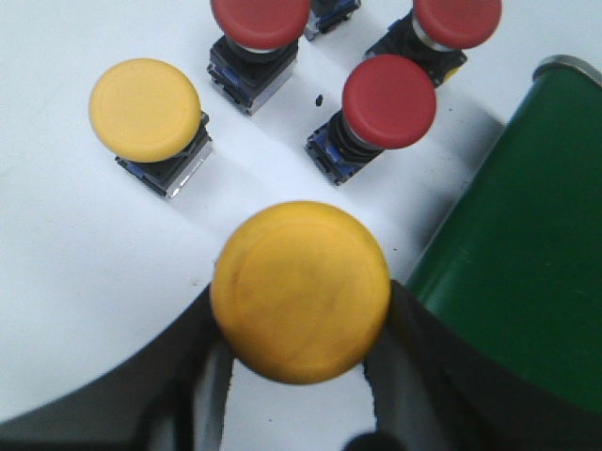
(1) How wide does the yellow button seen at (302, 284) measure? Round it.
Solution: Just about 4 cm.
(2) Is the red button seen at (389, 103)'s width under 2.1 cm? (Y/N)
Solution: N
